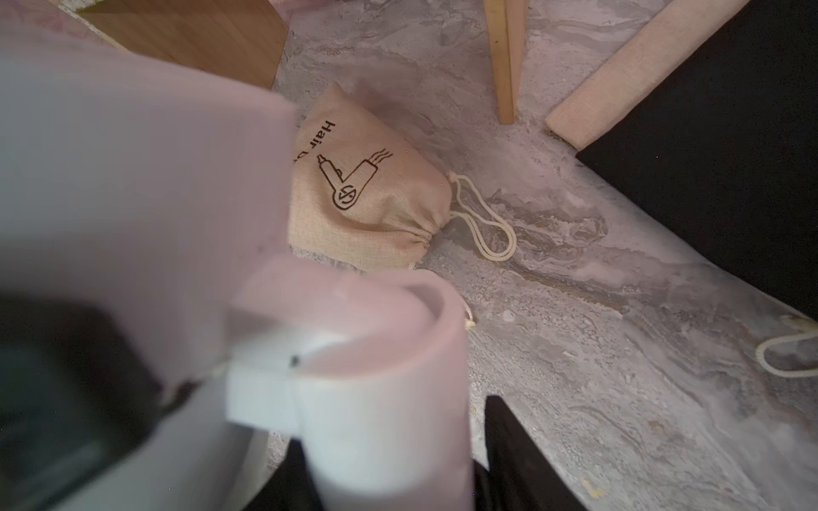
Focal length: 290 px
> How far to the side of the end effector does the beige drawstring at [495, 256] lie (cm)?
8.0 cm right
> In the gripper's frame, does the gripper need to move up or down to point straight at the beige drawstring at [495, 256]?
down
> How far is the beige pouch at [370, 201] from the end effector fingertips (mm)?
190 mm
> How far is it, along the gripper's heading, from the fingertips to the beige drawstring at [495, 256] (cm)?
18.1 cm
